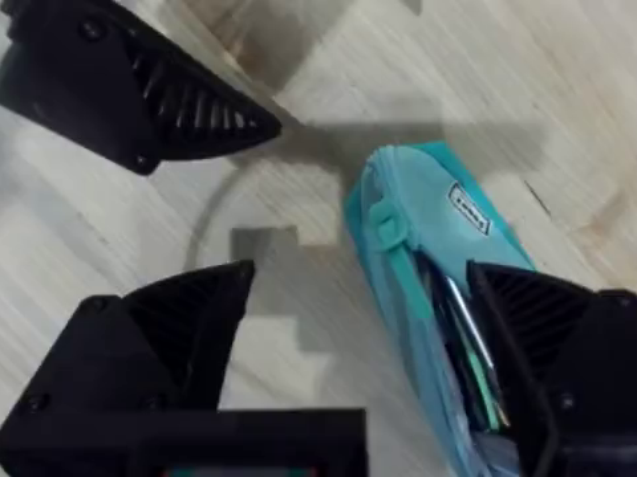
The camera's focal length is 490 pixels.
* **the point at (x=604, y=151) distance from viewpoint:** 29.7 centimeters
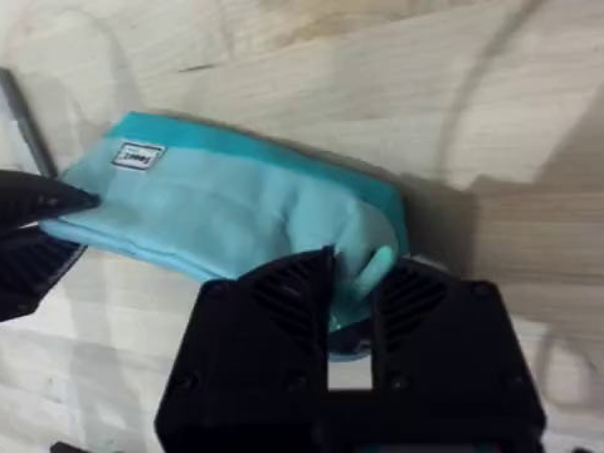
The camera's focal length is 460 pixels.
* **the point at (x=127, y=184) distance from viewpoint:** 28.2 centimeters
